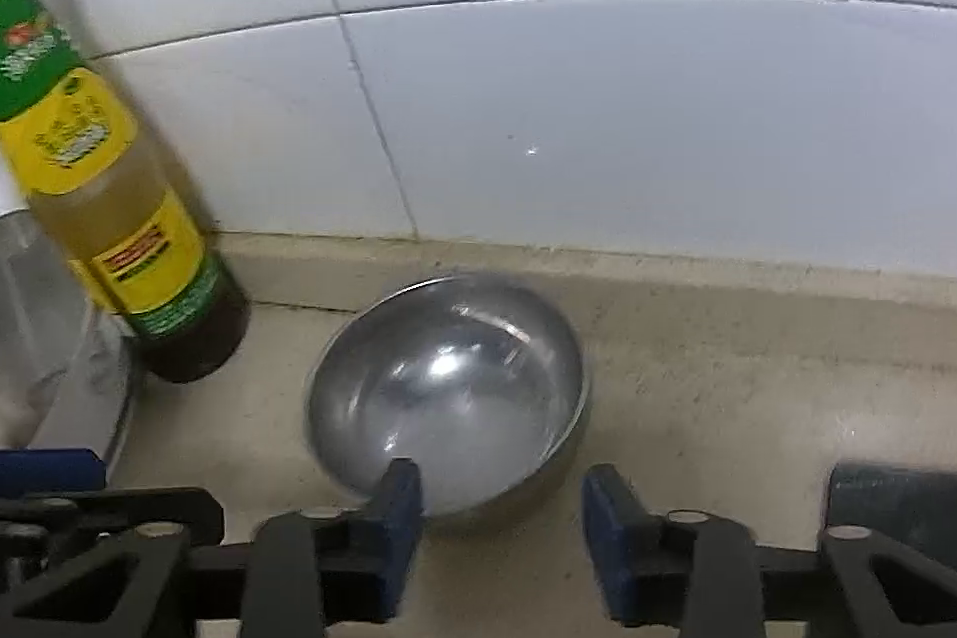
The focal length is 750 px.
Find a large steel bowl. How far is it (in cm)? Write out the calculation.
Position in the image: (461, 377)
Opposite edges: (315, 455), (577, 341)
Span in pixels = sqrt((577 - 315)^2 + (455 - 341)^2) = 286 px
Actual span ≈ 10.8 cm
Depth = focal length * actual span / span in pixels = 750 * 10.8 / 286 = 28.3 cm
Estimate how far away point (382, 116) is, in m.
0.32
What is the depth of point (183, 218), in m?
0.36
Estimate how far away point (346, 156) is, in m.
0.34
